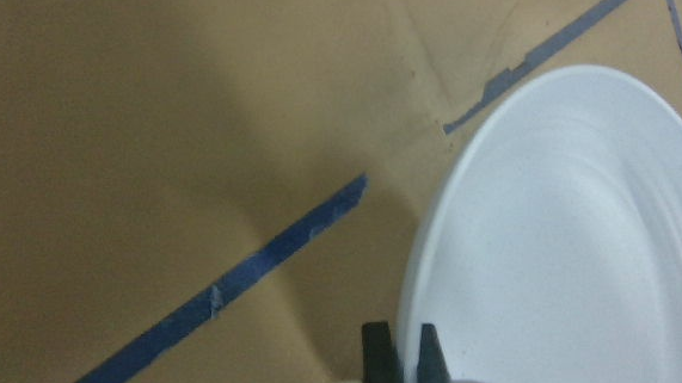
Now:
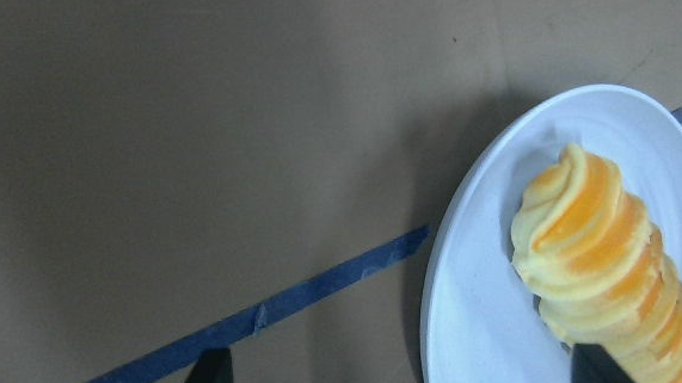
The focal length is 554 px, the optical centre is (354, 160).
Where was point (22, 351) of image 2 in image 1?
out of view
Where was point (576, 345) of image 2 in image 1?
on the gripper
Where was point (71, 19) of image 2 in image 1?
out of view
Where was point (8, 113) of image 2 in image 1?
out of view
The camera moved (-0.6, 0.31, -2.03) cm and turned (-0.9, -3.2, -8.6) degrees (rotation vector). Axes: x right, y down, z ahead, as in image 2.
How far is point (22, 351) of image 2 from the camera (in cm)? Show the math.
Same point in image 1: out of view, so can't triangulate
Depth ≈ 16.5 cm
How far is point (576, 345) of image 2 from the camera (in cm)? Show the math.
Same point in image 1: it moves with the camera, so can't triangulate
Depth ≈ 14.3 cm
